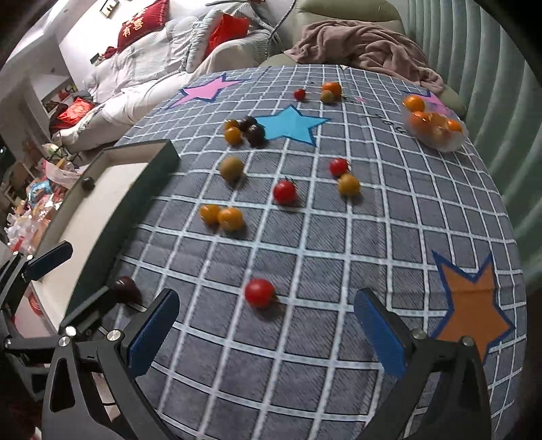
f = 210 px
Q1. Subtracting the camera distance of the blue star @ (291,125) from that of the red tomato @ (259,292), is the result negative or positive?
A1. negative

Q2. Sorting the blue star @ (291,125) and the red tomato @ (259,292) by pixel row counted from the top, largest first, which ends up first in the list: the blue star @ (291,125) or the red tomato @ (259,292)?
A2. the red tomato

